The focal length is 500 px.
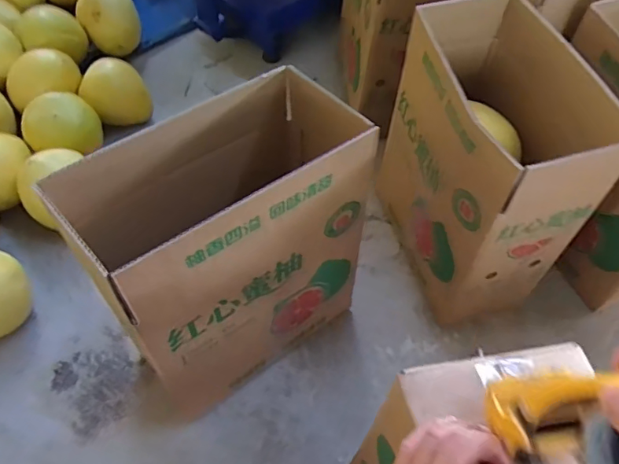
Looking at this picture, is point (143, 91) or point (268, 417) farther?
point (143, 91)

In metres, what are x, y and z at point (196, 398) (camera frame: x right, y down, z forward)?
(-0.157, 0.231, 0.699)

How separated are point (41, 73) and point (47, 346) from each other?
21.48 inches

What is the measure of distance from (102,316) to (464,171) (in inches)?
23.16

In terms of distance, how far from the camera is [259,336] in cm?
66.3

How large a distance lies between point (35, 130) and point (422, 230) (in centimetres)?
67.6

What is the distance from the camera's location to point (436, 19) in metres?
0.74

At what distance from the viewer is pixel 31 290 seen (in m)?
0.78

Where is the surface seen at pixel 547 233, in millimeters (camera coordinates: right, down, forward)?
(305, 2, 646)

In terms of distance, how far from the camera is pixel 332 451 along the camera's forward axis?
703mm

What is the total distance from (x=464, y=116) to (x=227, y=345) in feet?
1.28

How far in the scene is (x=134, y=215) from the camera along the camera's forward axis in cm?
57.1

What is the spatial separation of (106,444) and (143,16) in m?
0.91

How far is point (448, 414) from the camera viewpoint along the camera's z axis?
0.37m

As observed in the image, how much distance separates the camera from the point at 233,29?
1179mm

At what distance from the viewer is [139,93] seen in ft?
3.31

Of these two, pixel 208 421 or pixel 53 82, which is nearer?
pixel 208 421

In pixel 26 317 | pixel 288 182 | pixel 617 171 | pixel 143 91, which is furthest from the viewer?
pixel 143 91

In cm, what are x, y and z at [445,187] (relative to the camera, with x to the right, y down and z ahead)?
(17.7, -5.8, 65.3)

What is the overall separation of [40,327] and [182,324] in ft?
1.31

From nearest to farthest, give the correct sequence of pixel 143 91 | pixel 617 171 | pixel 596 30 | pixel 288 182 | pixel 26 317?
1. pixel 288 182
2. pixel 617 171
3. pixel 596 30
4. pixel 26 317
5. pixel 143 91

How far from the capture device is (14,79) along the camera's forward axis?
0.96 metres

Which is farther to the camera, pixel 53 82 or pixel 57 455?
pixel 53 82
